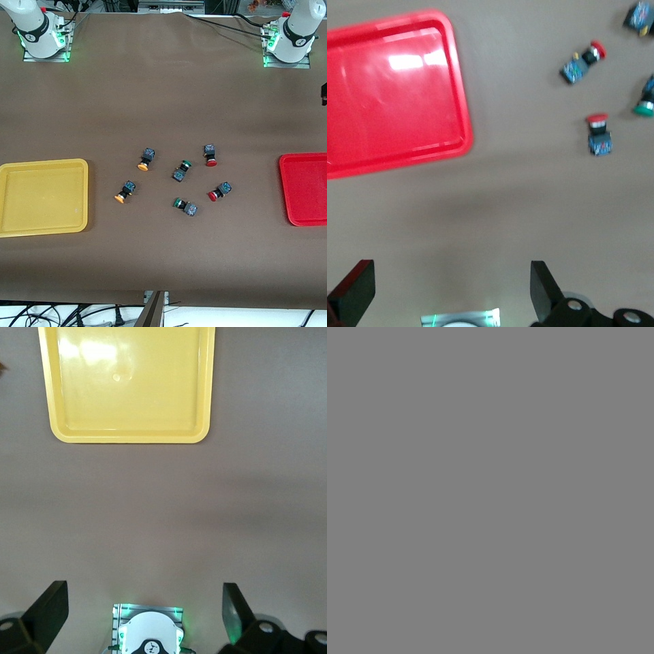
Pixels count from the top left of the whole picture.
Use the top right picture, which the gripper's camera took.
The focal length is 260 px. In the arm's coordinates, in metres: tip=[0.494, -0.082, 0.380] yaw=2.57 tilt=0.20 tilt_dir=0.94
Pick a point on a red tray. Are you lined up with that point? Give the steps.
Red tray: at (372, 95)
Spot straight below the gripper: (466, 144)
Gap right in the image ≈ -0.184 m
Gap up in the image ≈ 0.096 m
Image right, in the arm's axes = (cos(yaw), sin(yaw)) = (cos(2.57), sin(2.57)) = (-0.841, 0.541)
Image up, in the arm's axes = (-sin(yaw), cos(yaw)) = (-0.541, -0.841)
Move = gap right * image right + gap up * image up = -0.184 * (-0.841, 0.541) + 0.096 * (-0.541, -0.841) = (0.103, -0.180) m
New position = tip + move = (0.494, -0.082) + (0.103, -0.180) = (0.597, -0.262) m
Distance to move = sqrt(0.103^2 + (-0.180)^2) = 0.207 m
Lined up (within 0.02 m)? 0.207 >= 0.02, so no
